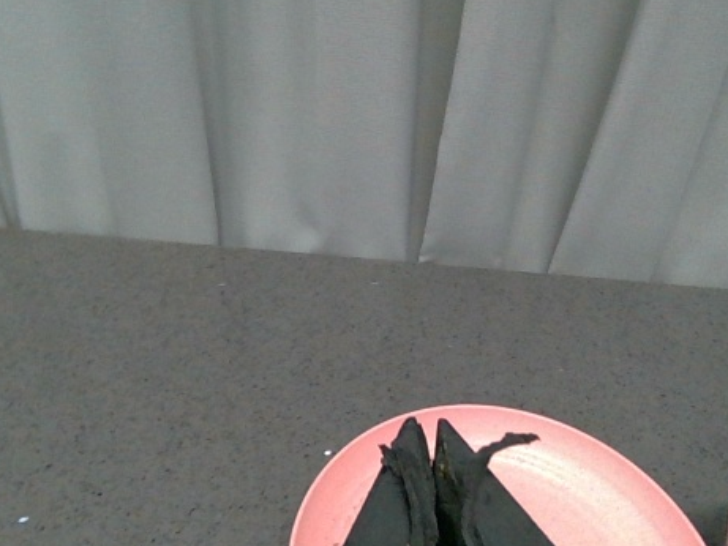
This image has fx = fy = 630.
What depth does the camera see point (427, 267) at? I'd estimate 62.2 centimeters.
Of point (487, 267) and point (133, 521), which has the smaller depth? I'd say point (133, 521).
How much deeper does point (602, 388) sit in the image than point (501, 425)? Around 7.9 centimeters, I think.
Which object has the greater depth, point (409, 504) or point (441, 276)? It's point (441, 276).
